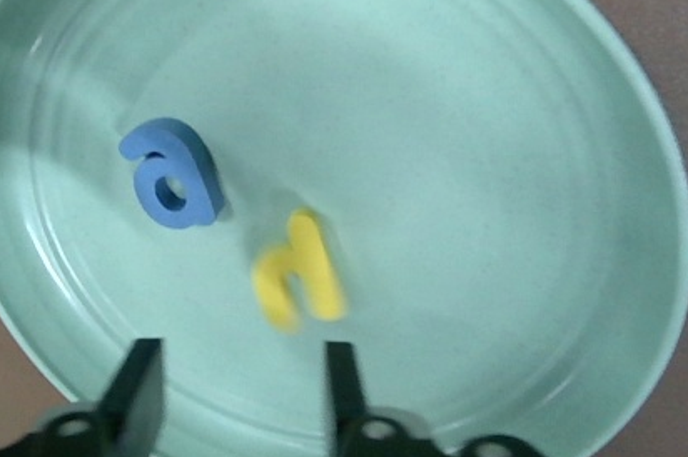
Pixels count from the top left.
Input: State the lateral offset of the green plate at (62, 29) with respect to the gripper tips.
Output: left: 5.1 cm
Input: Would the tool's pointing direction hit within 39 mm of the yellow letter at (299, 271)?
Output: yes
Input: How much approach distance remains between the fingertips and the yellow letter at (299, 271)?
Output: about 3.4 cm
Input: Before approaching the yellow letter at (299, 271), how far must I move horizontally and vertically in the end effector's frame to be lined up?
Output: right: 1.6 cm; up: 2.3 cm
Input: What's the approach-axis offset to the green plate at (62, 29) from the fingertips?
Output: about 2.3 cm
